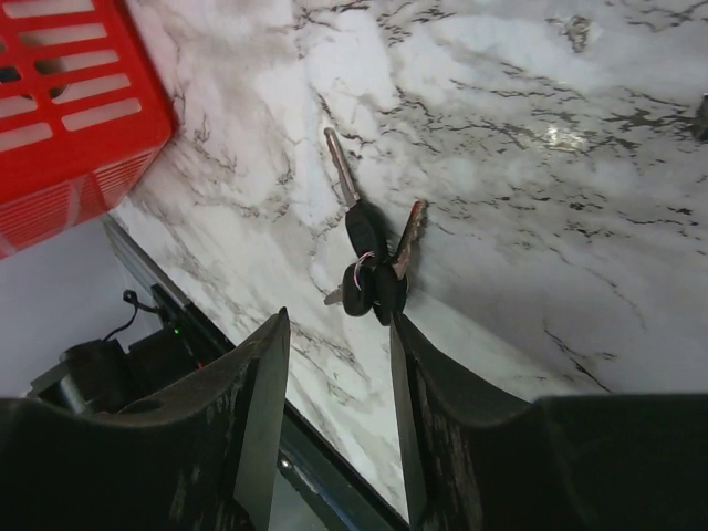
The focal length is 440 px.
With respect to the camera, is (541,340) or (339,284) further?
(339,284)

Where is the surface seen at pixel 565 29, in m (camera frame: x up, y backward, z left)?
(0.051, -0.092, -0.045)

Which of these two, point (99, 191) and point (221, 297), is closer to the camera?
point (99, 191)

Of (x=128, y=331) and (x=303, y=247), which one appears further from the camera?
(x=128, y=331)

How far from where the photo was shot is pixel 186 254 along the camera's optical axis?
39.0cm

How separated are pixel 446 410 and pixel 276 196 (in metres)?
0.170

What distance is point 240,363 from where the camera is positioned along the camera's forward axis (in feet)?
0.327

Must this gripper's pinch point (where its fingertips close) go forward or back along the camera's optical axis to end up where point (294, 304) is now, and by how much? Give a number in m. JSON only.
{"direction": "forward", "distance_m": 0.109}

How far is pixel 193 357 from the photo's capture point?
491 mm

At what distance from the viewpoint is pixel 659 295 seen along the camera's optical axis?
0.100m

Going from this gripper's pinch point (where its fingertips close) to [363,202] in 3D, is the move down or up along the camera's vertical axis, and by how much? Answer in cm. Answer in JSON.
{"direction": "up", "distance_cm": 4.4}

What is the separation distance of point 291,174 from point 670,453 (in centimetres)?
18.4

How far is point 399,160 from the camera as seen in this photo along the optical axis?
144 millimetres

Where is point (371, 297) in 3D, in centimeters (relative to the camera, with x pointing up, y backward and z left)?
(-1.2, -17.3, -0.6)

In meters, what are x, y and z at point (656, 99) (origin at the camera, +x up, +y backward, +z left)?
(0.033, -0.085, -0.059)

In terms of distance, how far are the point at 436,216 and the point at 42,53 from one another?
8.97 inches

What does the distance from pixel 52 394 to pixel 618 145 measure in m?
0.497

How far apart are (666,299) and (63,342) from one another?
827 mm

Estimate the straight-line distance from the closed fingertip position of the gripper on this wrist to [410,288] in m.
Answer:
0.035

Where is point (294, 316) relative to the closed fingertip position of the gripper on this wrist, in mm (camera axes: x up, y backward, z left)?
(-10, -116, 32)

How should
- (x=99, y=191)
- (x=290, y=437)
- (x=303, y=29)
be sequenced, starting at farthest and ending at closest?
(x=290, y=437)
(x=99, y=191)
(x=303, y=29)

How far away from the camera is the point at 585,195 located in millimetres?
103

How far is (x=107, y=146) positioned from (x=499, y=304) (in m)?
0.226

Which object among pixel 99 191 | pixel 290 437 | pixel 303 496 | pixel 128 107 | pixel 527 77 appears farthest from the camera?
pixel 303 496

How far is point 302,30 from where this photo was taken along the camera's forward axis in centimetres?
15.3

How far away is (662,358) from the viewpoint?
10.6 centimetres

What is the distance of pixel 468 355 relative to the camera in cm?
16.0
